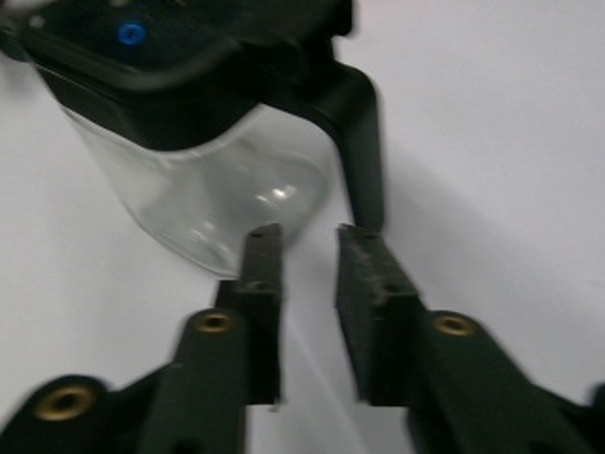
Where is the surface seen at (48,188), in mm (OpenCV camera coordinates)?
(-130, -20, 199)

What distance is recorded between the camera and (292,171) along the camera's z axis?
0.19m

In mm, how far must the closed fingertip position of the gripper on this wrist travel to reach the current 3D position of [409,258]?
61

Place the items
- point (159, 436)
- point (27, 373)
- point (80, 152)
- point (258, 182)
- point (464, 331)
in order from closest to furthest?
point (159, 436) → point (464, 331) → point (27, 373) → point (258, 182) → point (80, 152)

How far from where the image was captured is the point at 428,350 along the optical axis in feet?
0.22

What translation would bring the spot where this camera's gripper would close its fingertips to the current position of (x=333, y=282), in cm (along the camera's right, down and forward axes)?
(1.2, 1.4, 4.2)

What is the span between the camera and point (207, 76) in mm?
92

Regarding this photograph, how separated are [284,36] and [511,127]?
5.58 inches

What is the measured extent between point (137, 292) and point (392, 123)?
0.458ft

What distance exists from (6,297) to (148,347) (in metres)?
0.07

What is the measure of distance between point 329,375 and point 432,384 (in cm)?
7.6

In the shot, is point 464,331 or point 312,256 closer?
point 464,331

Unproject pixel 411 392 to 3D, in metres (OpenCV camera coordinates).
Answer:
(0.019, 0.029, 0.073)

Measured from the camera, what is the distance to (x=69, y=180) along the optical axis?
0.20 metres

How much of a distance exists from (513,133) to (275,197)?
0.11 meters

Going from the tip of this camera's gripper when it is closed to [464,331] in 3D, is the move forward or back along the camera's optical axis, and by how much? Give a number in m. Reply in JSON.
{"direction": "back", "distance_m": 0.043}

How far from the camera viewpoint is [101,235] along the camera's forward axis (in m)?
0.18

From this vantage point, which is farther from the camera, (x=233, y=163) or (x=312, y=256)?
(x=233, y=163)

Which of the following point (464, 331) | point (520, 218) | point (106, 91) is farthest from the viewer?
point (520, 218)

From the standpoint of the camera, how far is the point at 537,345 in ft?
0.44

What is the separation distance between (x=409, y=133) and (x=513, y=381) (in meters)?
0.15

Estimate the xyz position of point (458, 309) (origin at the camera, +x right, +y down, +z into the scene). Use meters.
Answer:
(0.052, 0.028, 0.144)

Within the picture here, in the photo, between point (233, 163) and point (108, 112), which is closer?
point (108, 112)

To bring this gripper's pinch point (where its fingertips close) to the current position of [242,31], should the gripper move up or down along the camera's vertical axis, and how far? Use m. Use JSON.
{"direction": "up", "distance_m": 0.052}

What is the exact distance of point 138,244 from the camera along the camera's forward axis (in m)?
0.17

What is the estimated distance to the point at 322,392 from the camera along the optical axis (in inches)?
5.18

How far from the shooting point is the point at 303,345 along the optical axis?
141mm
